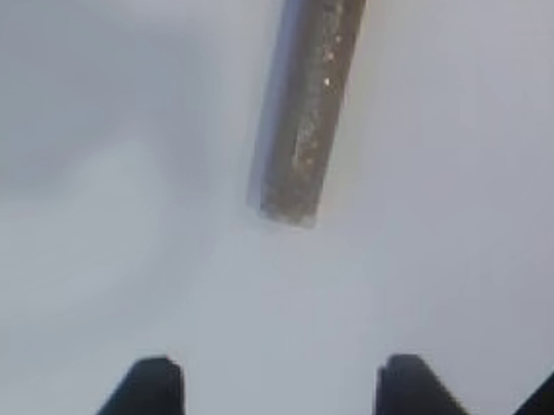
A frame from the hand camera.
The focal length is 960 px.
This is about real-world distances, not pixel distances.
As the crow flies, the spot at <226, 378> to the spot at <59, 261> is five centimetres.
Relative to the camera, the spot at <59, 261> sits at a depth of twenty-four centimetres.
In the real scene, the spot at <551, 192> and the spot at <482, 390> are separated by six centimetres, point to point.
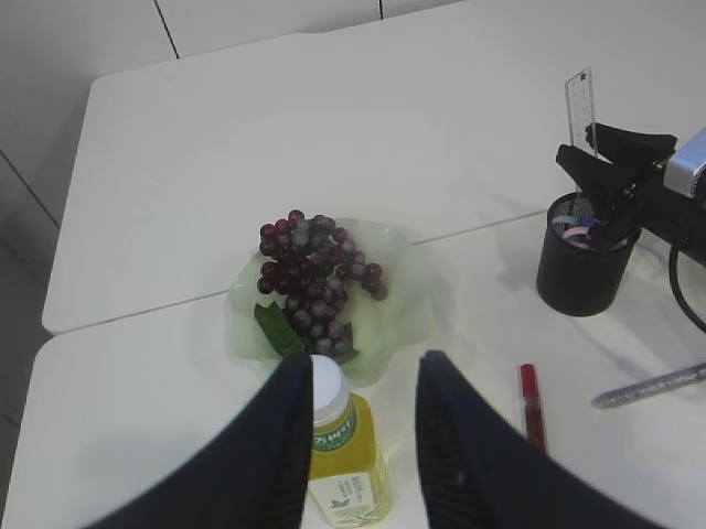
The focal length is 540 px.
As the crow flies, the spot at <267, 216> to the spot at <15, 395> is ninety-three centimetres.
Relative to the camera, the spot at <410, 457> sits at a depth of forty-nine centimetres.
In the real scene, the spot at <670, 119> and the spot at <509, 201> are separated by twenty-seven centimetres, point to point.
